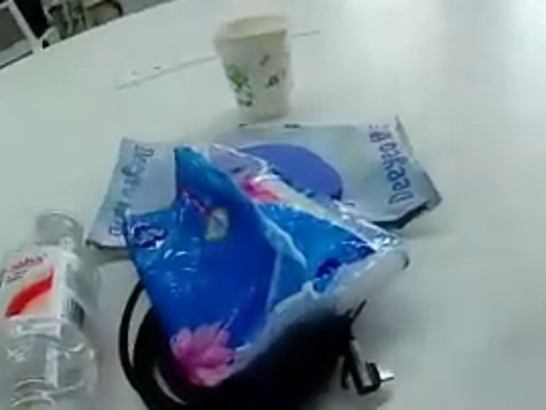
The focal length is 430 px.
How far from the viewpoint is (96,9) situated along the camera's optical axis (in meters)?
2.52

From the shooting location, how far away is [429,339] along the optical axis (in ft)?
0.62

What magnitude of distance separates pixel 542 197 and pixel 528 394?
0.15m

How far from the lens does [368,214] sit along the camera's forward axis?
0.802 ft

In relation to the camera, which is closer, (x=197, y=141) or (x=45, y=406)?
(x=45, y=406)

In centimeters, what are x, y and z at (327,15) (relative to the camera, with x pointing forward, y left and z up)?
(63.7, -9.5, 30.5)

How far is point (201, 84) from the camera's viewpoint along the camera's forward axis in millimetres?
474

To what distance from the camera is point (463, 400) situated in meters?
0.16

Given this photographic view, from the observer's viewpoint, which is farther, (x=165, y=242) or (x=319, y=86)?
(x=319, y=86)

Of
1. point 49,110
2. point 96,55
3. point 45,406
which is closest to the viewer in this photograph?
point 45,406

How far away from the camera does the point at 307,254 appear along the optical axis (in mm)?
202

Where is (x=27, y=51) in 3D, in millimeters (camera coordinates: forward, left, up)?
(2196, 1433, 1005)

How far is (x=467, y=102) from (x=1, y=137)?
571 mm

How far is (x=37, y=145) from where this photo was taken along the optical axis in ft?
1.47

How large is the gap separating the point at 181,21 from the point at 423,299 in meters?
0.75

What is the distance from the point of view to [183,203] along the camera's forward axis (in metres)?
0.24

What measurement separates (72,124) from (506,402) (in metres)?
0.50

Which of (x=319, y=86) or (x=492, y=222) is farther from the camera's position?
(x=319, y=86)

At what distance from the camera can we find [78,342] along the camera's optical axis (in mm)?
174

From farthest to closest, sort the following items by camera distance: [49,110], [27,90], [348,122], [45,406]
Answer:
1. [27,90]
2. [49,110]
3. [348,122]
4. [45,406]

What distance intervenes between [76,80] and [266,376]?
2.014 feet

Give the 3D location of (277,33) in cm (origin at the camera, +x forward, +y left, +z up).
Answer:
(32.9, -0.7, 13.9)

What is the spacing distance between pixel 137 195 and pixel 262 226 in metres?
0.14
